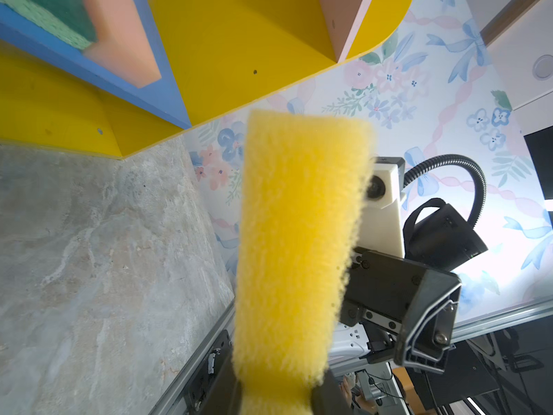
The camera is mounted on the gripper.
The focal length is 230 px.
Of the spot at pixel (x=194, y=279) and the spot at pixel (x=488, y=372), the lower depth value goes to the spot at pixel (x=194, y=279).
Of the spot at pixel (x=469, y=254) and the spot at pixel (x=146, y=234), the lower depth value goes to the spot at pixel (x=469, y=254).
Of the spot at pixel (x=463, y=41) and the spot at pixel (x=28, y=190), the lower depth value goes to the spot at pixel (x=28, y=190).
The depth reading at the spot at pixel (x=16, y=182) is 0.242 meters.
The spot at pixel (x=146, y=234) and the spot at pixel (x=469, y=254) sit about 0.460 meters from each other.
